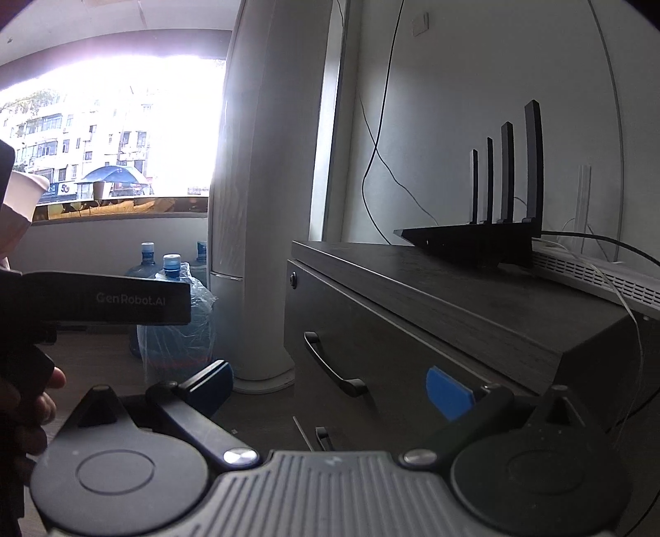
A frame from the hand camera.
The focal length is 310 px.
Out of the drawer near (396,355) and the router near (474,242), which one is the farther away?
The router is further.
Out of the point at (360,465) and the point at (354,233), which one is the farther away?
The point at (354,233) is further.
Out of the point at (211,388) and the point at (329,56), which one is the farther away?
The point at (329,56) is further.
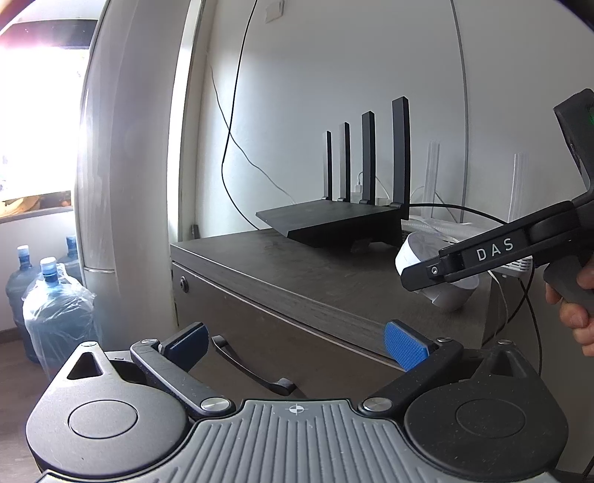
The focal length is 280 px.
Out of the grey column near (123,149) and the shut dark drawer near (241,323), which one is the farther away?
The grey column is further.
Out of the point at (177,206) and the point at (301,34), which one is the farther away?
The point at (177,206) is further.
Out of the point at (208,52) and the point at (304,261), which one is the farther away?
The point at (208,52) is further.
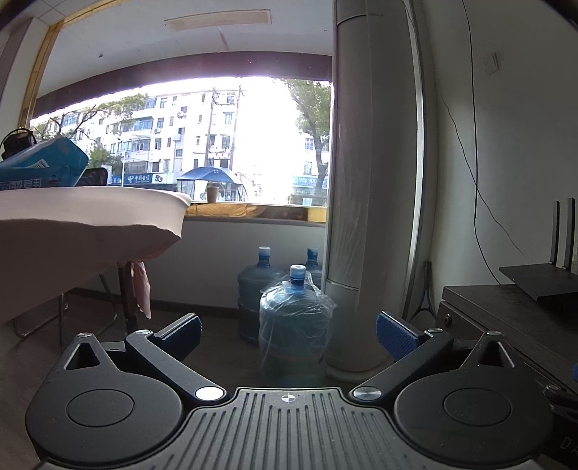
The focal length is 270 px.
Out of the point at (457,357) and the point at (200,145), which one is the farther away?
The point at (200,145) is further.
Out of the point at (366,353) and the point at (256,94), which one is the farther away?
The point at (256,94) is further.
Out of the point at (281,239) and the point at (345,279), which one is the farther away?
The point at (281,239) is further.
